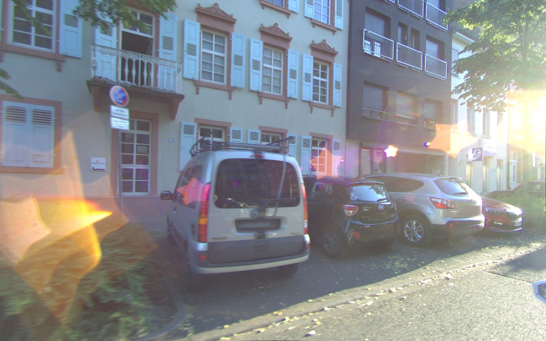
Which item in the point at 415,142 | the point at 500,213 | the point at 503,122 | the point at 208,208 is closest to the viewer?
the point at 208,208

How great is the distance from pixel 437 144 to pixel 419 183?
1271 centimetres

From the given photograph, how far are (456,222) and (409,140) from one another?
35.2 ft

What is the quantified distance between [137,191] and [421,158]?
17202 millimetres

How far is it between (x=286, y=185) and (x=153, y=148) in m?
6.65

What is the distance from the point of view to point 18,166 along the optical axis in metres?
7.37

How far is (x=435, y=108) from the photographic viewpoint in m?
17.2

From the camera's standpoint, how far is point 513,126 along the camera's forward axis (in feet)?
74.4

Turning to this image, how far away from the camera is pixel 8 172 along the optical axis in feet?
24.0

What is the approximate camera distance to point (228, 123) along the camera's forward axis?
33.8 ft

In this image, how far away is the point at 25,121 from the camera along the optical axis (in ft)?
24.4

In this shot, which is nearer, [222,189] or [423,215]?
[222,189]

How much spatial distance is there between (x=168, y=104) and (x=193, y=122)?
3.14ft

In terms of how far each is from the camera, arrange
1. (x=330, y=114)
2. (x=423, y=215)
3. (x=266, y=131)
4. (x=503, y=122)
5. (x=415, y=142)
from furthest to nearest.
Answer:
(x=503, y=122) > (x=415, y=142) > (x=330, y=114) > (x=266, y=131) > (x=423, y=215)

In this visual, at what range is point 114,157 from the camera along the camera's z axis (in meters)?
8.54

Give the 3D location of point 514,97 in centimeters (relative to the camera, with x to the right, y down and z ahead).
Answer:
(1082, -329, 1268)

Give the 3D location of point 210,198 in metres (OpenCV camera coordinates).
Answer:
(-0.75, 0.29, 3.23)

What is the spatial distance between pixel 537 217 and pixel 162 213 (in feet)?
38.3

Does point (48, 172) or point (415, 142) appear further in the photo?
point (415, 142)

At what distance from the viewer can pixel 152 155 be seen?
902 cm

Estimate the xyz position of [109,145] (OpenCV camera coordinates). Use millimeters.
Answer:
(-4993, -779, 8435)

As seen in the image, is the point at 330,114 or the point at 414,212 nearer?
the point at 414,212

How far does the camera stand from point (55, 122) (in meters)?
7.77
